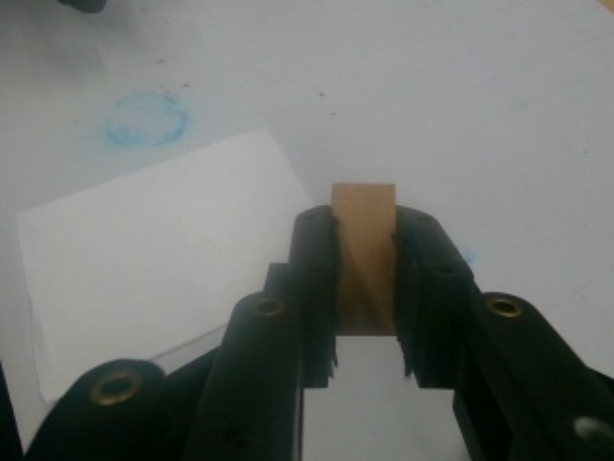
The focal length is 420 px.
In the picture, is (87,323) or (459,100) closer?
(87,323)

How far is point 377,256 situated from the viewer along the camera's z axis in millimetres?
101

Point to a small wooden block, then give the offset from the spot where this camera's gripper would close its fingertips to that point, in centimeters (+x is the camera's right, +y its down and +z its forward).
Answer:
(363, 254), offset (-0.1, -0.3, -1.1)

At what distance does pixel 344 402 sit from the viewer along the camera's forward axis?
19.1cm

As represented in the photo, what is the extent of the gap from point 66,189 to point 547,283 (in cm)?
27.3

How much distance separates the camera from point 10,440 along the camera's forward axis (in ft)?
0.597

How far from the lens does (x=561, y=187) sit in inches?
10.03

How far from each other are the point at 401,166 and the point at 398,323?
176 mm

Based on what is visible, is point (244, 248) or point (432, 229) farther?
point (244, 248)

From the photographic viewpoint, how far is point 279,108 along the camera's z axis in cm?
27.2

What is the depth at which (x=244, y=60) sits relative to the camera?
291mm

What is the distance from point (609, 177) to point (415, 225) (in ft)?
0.787

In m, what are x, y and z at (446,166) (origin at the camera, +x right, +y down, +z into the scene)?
(0.088, -0.040, 0.257)

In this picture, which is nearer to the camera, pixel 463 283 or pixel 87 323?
pixel 463 283

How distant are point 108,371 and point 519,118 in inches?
11.63

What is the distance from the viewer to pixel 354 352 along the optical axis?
202 mm

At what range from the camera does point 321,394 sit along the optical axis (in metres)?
0.192

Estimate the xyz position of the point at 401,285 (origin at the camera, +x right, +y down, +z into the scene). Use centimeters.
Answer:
(2.1, 1.2, 9.2)
